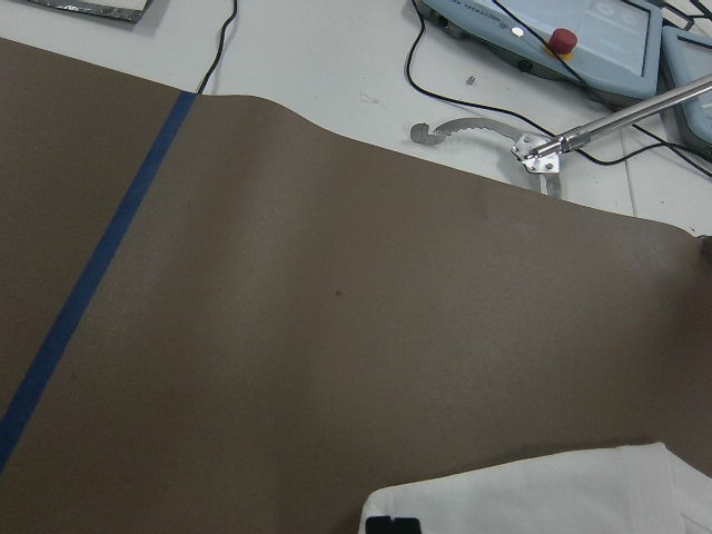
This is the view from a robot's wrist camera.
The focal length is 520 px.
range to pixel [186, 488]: 214 mm
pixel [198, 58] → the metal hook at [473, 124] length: 276 mm
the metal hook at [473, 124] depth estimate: 513 mm
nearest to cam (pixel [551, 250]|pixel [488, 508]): pixel [488, 508]
